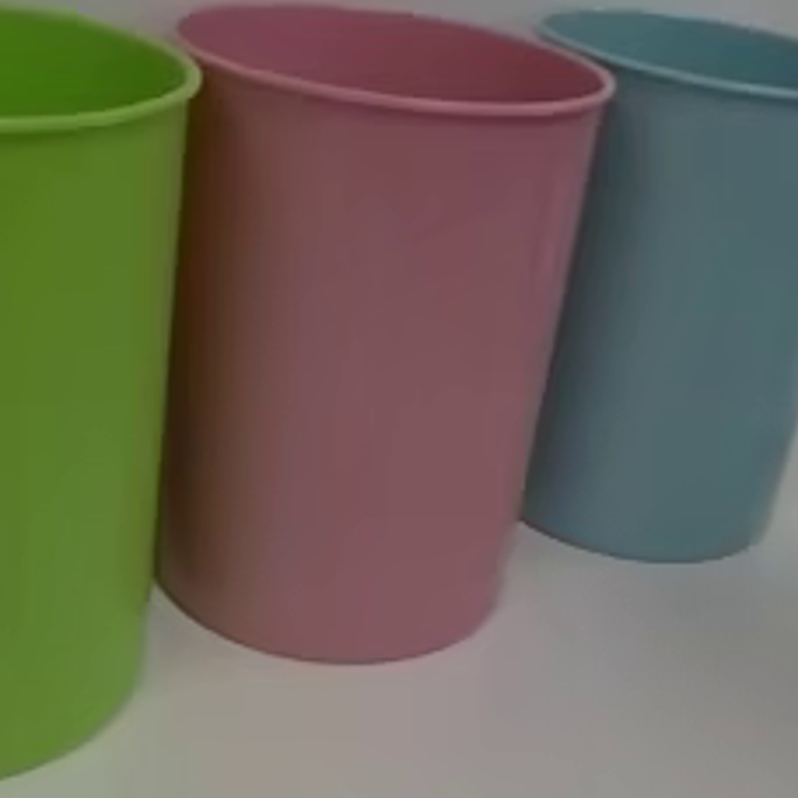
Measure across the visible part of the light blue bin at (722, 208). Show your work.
Physical size ≈ 26.4 cm
Opposite edges: (702, 557), (722, 25)
Apparent size = √((722 − 702)² + (557 − 25)²) = 532 px
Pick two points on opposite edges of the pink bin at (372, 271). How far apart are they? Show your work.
Physical size ≈ 26.9 cm
Opposite edges: (373, 658), (397, 14)
Apparent size = √((397 − 373)² + (658 − 14)²) = 644 px
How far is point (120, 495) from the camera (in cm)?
44.2
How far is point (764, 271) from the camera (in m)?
0.595
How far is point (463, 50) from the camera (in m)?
0.580
